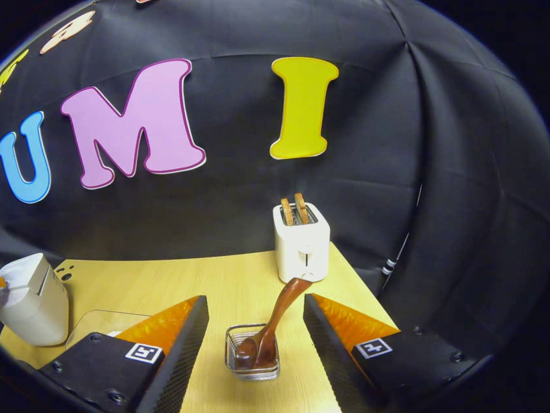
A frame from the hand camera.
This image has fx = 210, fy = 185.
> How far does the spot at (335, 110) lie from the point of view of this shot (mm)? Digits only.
448
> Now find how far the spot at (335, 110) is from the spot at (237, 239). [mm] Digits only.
487
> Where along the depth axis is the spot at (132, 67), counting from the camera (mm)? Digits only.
268
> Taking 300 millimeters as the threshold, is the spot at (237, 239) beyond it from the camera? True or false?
true
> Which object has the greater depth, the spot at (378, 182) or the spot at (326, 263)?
spot at (378, 182)
